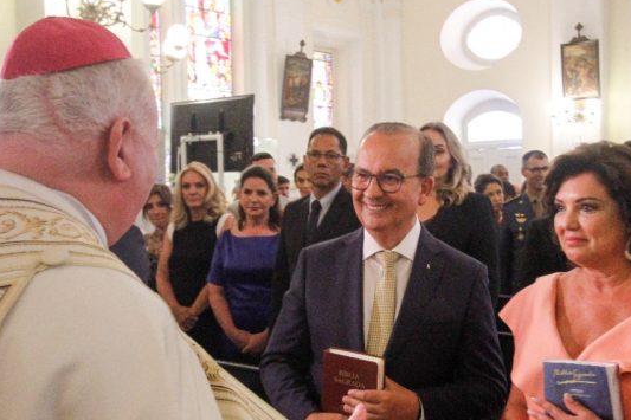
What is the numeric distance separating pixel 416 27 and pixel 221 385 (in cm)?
1649

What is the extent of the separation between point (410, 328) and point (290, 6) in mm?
13398

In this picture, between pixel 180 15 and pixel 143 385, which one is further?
pixel 180 15

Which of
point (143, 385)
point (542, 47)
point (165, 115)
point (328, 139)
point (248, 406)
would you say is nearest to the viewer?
point (143, 385)

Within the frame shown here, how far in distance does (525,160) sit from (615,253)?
509 cm

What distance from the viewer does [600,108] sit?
1421cm

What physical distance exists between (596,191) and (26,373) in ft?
5.04

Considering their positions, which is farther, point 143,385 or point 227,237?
point 227,237

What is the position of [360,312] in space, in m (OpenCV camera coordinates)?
(0.13, 0.30, 2.39)

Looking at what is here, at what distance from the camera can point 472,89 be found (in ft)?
54.7

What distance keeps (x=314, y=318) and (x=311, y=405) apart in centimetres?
26

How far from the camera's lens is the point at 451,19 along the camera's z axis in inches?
662

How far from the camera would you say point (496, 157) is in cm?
1720

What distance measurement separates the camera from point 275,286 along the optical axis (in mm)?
3782

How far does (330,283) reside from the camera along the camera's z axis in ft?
8.14

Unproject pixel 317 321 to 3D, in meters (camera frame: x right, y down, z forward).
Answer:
(0.01, 0.33, 2.45)

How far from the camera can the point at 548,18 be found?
50.5 ft

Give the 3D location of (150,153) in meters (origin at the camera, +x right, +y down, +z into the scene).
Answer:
(-0.29, -0.10, 1.49)

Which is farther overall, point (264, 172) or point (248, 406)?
point (264, 172)

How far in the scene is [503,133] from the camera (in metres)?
17.5

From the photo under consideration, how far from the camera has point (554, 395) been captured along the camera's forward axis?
6.57ft

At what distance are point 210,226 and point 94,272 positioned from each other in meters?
4.05

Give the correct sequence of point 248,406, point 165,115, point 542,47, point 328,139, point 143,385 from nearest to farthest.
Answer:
1. point 143,385
2. point 248,406
3. point 328,139
4. point 165,115
5. point 542,47
